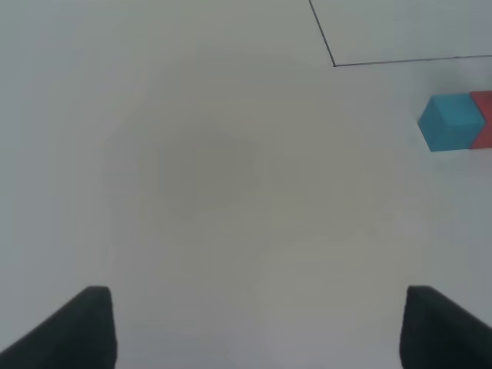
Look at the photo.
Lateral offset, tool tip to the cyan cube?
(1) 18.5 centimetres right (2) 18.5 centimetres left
(1) 18.5 centimetres right
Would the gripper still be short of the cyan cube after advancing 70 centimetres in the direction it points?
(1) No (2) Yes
(1) No
